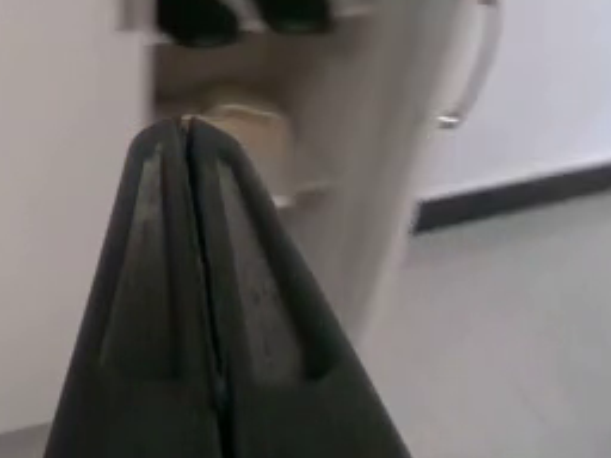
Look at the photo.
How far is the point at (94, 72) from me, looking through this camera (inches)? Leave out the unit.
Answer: 22.3
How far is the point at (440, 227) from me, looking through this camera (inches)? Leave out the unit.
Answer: 52.8
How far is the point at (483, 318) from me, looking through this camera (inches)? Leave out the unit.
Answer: 48.8
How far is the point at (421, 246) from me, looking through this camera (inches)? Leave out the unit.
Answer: 50.9
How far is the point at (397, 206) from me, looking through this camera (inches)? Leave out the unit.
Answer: 31.5
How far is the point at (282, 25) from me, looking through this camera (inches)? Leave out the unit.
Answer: 27.2
